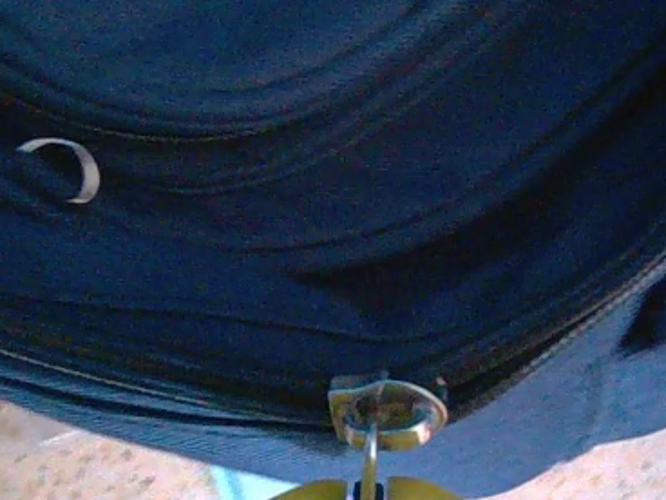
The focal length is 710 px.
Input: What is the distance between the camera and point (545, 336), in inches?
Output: About 3.6 inches.
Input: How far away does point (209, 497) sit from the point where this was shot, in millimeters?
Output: About 247 millimeters.
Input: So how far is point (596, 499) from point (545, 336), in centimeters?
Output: About 27.0 centimeters.
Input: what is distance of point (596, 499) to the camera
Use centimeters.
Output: About 32.2 centimeters.
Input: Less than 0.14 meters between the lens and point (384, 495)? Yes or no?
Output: Yes.
